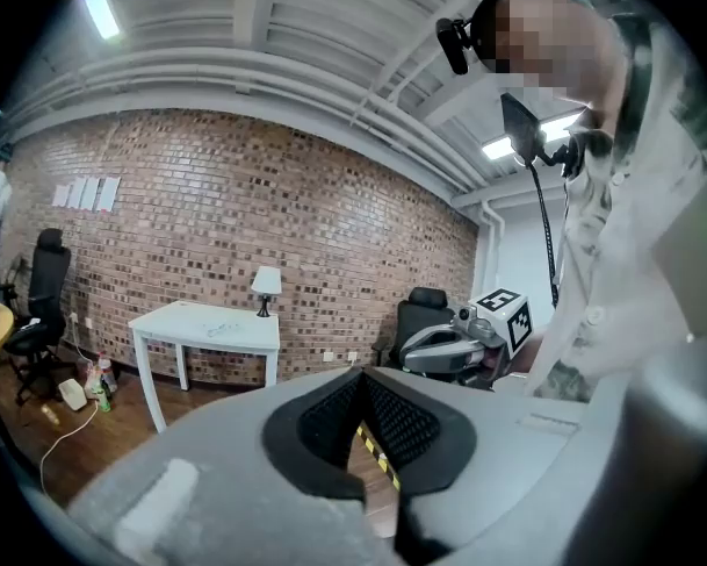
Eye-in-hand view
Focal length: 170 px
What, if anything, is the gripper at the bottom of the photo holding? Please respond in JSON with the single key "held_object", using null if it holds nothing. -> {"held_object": null}
How far back from the lens is the surface at (485, 319) (metres)? -> Roughly 0.21 m
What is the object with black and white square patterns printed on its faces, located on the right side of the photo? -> A white cube with fiducial markers
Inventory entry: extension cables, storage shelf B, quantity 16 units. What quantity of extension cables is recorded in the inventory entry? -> The recorded quantity of extension cables is 16 units.
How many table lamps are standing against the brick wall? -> There is one table lamp.
Which is further off, the small lamp at (265, 283) or the surface at (294, 210)? -> The surface at (294, 210)
